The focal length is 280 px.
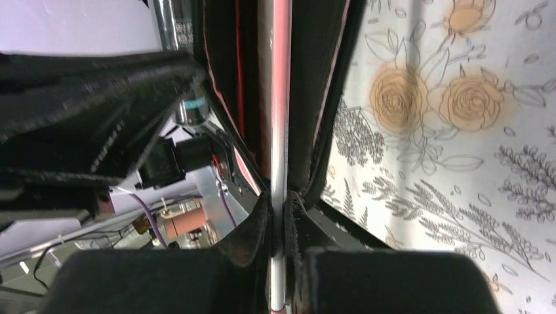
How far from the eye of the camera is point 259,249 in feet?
0.242

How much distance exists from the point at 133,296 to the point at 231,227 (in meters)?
0.643

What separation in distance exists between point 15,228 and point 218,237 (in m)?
0.496

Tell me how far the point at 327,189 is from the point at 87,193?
18.1 centimetres

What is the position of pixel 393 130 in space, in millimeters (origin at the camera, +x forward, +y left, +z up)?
(174, -69, 18)

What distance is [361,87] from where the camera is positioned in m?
0.186

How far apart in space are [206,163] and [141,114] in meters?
0.393

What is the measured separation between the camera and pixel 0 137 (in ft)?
0.349

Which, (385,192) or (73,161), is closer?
(73,161)

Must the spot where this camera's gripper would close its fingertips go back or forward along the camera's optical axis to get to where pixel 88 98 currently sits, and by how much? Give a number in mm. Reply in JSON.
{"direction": "back", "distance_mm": 26}

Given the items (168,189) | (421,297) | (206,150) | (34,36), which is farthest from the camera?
(168,189)

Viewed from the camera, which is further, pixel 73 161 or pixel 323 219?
pixel 323 219

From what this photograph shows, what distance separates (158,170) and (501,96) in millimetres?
463

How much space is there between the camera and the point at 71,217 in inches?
5.88

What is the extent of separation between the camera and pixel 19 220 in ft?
0.424

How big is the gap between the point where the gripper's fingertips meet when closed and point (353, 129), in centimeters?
8.7

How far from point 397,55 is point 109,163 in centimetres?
17.2

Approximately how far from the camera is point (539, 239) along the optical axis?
123mm

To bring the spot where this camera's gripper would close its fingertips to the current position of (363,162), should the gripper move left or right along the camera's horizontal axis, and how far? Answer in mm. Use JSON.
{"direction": "right", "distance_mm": 61}

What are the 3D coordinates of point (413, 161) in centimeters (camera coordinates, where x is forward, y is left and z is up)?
(16.9, -7.9, -0.1)

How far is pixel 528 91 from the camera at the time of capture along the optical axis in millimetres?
111

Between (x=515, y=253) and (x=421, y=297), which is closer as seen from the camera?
(x=421, y=297)

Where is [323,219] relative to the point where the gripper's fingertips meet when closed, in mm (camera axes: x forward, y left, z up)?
(129, -43, -40)

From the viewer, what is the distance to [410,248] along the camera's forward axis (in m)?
0.191

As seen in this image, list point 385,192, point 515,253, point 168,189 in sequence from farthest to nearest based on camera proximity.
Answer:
1. point 168,189
2. point 385,192
3. point 515,253

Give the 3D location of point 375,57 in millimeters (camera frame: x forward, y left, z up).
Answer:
(170, -57, 62)

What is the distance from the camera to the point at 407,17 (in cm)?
14.5
